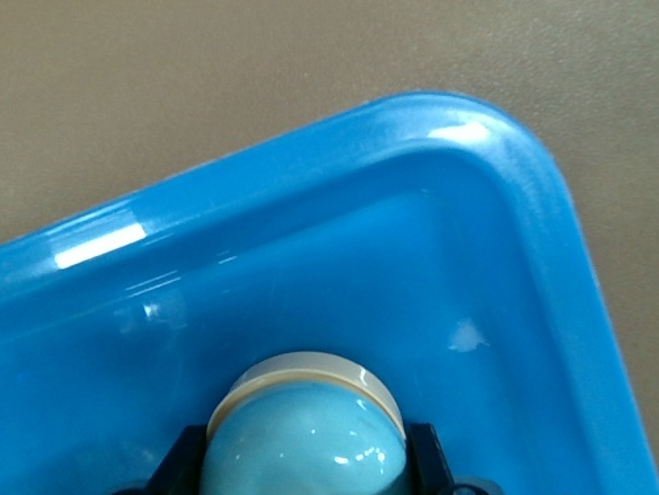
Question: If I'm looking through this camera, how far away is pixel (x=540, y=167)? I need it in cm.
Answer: 11.7 centimetres

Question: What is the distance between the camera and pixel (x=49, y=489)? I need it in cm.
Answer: 16.5 centimetres

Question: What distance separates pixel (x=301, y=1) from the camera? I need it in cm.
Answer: 14.9 centimetres

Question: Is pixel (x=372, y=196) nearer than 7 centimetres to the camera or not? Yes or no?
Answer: No

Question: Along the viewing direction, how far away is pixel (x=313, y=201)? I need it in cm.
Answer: 13.3 centimetres

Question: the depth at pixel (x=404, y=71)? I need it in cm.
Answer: 14.9 centimetres

